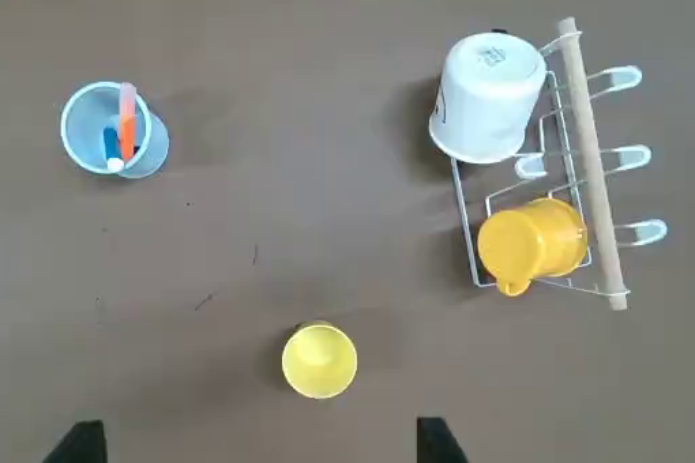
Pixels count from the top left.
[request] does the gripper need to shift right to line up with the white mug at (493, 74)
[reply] Yes
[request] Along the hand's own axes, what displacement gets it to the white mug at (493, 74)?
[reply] Right by 0.178 m, up by 0.159 m and forward by 0.316 m
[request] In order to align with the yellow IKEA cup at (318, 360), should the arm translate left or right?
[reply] Right
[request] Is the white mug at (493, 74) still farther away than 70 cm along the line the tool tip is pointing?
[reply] No
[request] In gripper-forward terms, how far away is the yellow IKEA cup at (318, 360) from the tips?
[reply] Approximately 0.413 m
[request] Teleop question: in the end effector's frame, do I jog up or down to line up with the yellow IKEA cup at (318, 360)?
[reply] Down
